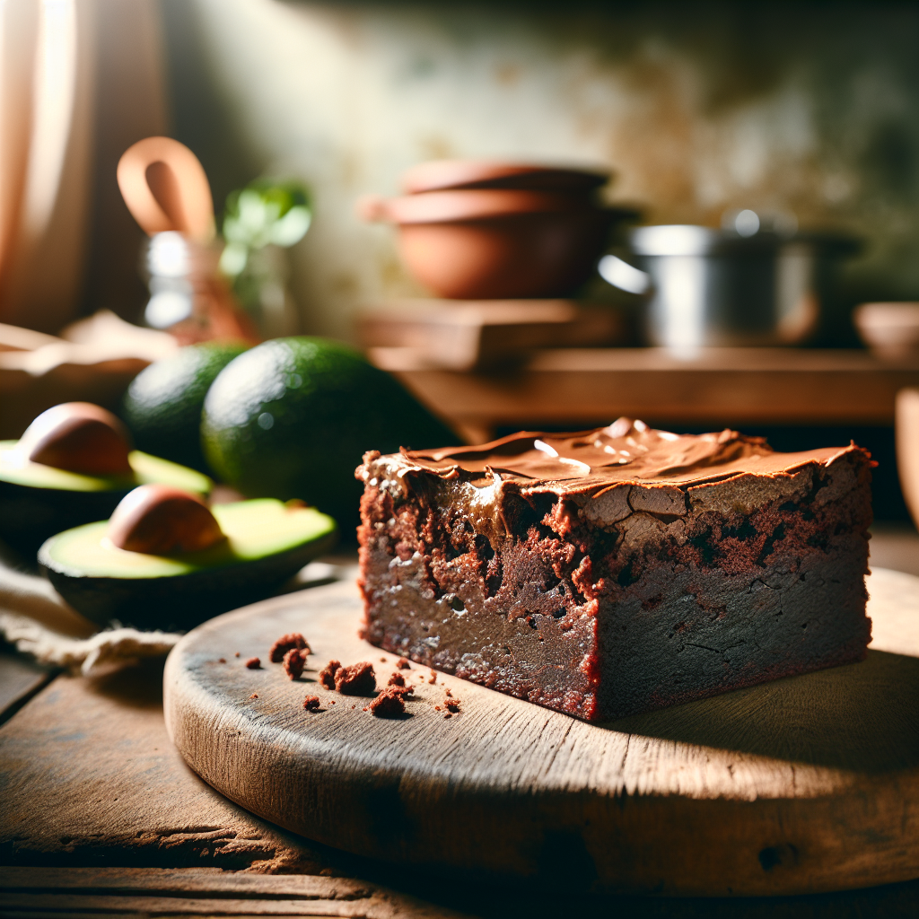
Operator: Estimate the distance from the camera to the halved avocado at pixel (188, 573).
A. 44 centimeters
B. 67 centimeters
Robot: A. 44 centimeters
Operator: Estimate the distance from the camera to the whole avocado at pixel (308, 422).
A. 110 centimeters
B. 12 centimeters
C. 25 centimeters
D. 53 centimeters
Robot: D. 53 centimeters
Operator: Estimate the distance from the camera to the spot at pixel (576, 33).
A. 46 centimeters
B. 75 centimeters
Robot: B. 75 centimeters
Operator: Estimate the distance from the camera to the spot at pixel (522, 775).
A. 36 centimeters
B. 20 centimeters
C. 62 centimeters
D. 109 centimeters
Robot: A. 36 centimeters
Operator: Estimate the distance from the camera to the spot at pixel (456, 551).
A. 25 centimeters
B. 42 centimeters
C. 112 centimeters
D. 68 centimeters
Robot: B. 42 centimeters
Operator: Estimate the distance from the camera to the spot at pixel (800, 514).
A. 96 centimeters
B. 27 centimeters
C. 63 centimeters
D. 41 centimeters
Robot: D. 41 centimeters
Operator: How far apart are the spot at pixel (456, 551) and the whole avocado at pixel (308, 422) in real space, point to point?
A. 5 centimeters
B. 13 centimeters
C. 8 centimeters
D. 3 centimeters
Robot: B. 13 centimeters
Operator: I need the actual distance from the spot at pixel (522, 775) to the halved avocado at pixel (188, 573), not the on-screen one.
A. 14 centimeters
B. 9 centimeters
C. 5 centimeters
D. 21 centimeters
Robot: A. 14 centimeters
